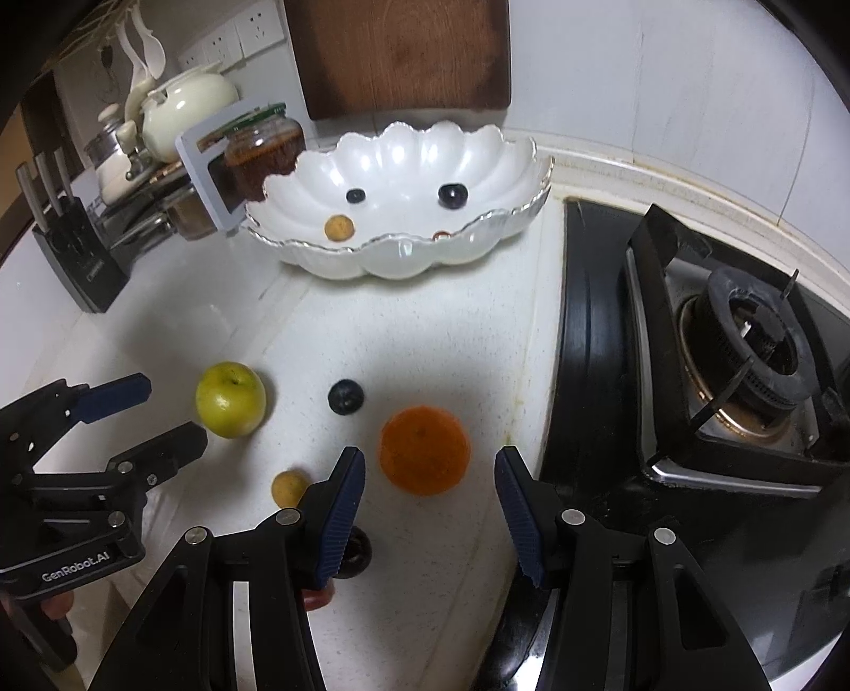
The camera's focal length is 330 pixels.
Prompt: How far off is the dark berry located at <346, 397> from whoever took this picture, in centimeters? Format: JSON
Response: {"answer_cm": 18.6}

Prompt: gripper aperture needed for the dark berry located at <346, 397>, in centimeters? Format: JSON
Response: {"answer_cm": 2.3}

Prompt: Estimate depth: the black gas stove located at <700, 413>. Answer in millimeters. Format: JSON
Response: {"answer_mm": 111}

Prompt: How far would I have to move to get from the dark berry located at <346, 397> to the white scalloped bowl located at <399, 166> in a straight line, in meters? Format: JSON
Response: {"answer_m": 0.302}

